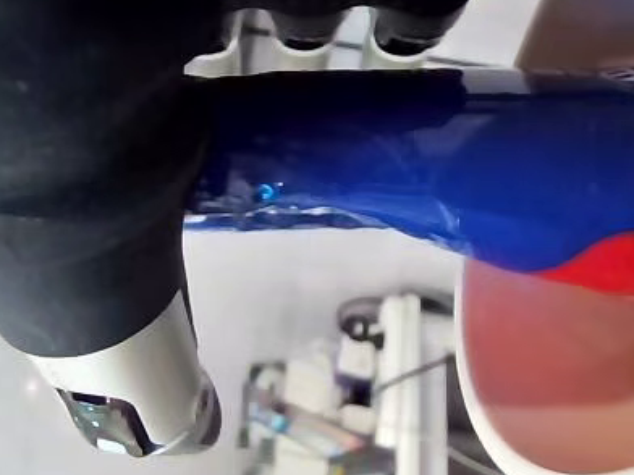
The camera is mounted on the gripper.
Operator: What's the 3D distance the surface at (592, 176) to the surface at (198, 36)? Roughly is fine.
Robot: 0.06 m
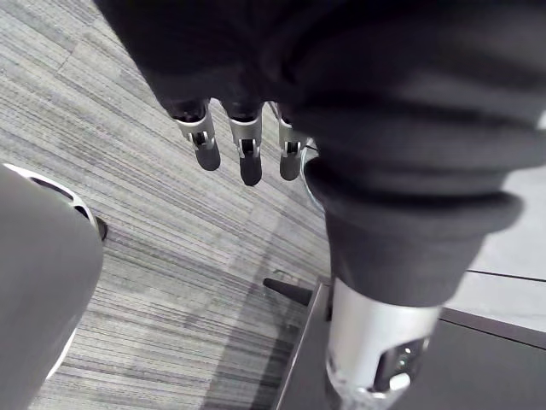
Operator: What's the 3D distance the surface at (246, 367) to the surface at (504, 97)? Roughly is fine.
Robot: 0.76 m
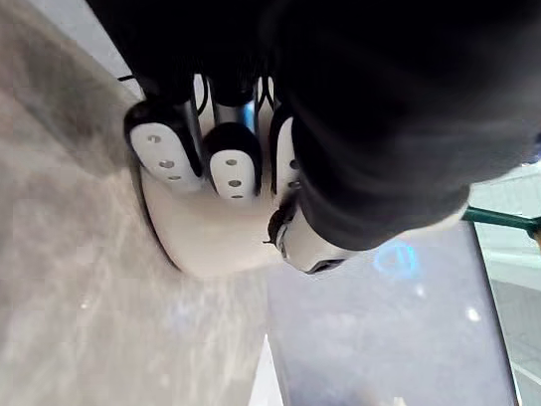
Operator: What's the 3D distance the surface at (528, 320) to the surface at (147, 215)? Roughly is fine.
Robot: 0.48 m
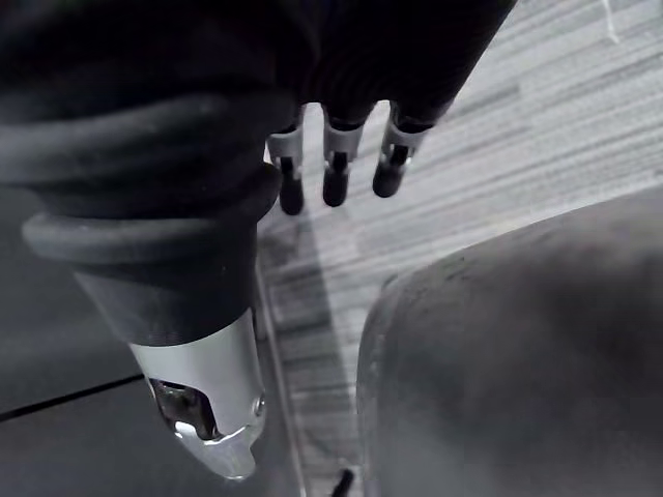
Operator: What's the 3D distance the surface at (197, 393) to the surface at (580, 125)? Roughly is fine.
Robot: 0.65 m
